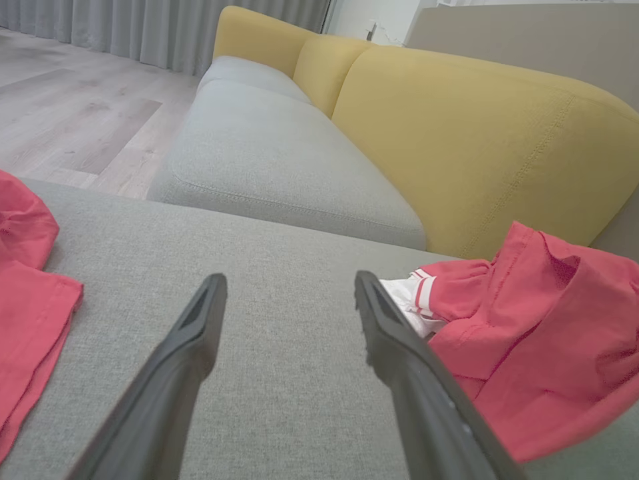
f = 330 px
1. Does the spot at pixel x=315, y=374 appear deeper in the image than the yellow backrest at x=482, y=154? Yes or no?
No
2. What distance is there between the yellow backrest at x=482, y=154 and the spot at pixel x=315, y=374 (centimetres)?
Approximately 61.2 centimetres.
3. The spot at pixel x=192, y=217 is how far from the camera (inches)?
Its depth is about 14.7 inches.
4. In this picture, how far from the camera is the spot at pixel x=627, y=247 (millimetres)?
That's 695 millimetres.
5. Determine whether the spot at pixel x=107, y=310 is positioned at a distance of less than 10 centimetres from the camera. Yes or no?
No
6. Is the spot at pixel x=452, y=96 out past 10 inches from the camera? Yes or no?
Yes
